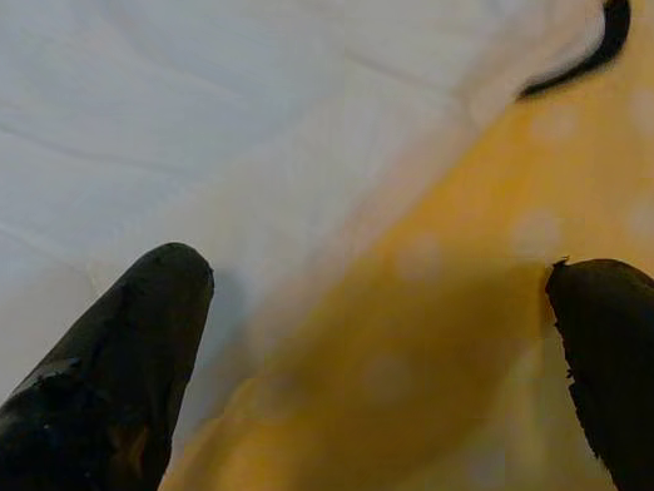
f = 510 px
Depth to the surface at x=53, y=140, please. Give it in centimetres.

12.9 cm

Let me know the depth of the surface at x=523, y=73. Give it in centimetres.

12.4 cm

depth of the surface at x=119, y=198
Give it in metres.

0.126 m

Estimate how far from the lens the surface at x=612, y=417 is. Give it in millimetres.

79 mm

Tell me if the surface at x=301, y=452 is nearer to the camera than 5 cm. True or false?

False

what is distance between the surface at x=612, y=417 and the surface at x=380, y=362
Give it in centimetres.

4.7 cm

